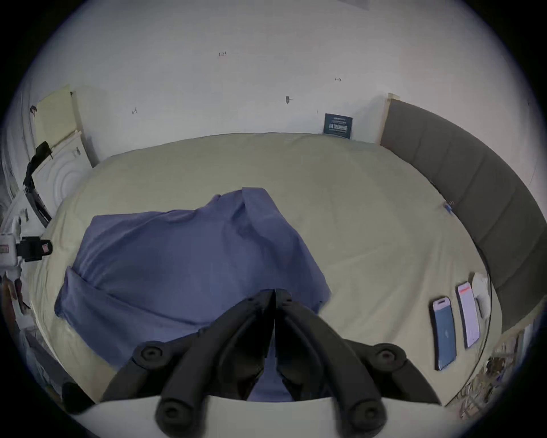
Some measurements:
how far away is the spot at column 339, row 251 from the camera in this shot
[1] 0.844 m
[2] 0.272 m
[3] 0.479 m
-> [2] 0.272 m
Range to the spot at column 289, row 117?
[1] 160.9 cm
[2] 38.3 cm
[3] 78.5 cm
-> [3] 78.5 cm
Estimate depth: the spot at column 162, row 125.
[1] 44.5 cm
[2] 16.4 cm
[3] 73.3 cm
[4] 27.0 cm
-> [3] 73.3 cm
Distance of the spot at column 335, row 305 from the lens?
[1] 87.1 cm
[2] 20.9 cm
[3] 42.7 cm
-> [2] 20.9 cm
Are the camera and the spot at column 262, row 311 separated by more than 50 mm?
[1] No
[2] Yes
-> [2] Yes
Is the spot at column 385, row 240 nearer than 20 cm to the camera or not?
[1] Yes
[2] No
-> [2] No
